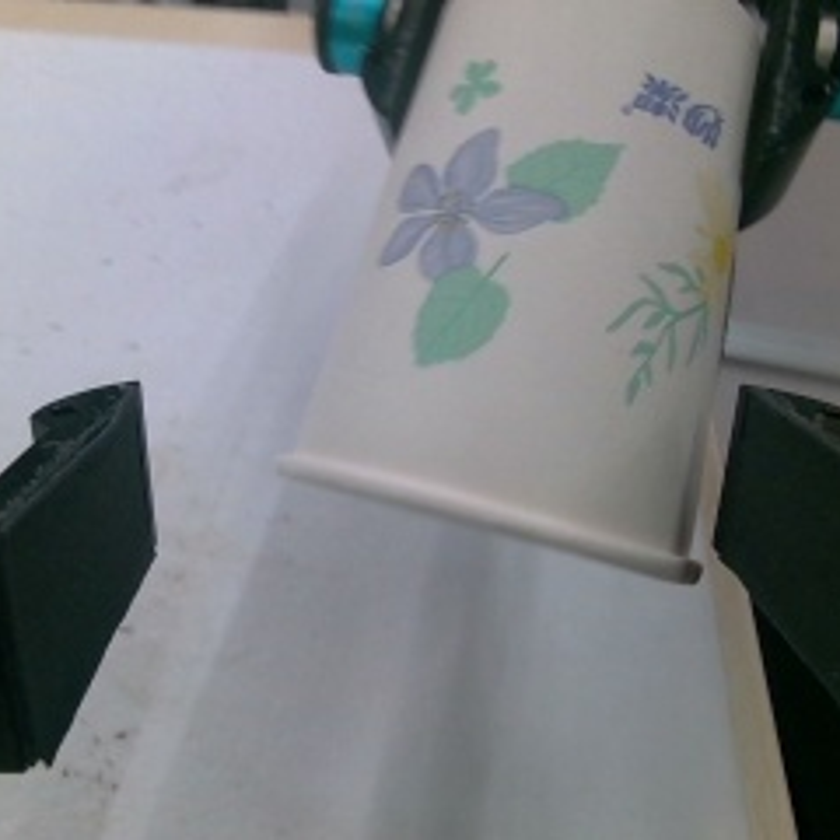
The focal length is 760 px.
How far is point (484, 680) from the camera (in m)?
0.189
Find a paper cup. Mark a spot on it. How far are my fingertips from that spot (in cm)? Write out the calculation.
Where the fingertips would meet: at (432, 469), depth ≈ 11.4 cm
Paper cup: at (509, 414), depth ≈ 9.6 cm
Ahead = object depth − fingertip depth = 9.6 − 11.4 = -1.8 cm
Right of the fingertips ≈ 0.8 cm
Down from the fingertips ≈ -0.8 cm
Straight-line distance = √(ahead² + right² + down²) = √((-1.8)² + 0.8² + (-0.8)²) = 2.1 cm
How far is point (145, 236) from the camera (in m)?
0.320
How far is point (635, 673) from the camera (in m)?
0.192
